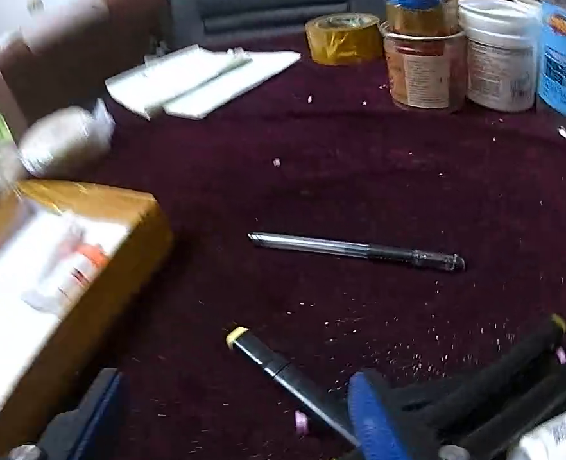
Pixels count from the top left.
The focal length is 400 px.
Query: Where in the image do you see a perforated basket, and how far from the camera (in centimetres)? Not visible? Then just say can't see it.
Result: can't see it
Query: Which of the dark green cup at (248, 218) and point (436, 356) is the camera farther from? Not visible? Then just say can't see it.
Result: can't see it
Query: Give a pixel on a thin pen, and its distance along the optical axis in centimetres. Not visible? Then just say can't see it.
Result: (360, 248), 25 cm
